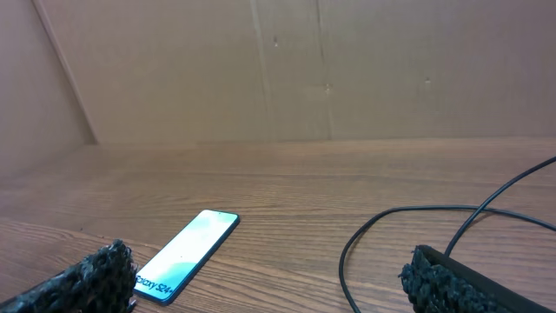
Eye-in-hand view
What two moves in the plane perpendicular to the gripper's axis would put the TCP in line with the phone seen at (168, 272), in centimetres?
Move 13.4 centimeters to the left and 20.7 centimeters down.
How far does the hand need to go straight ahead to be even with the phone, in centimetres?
The phone is 18.4 centimeters ahead.
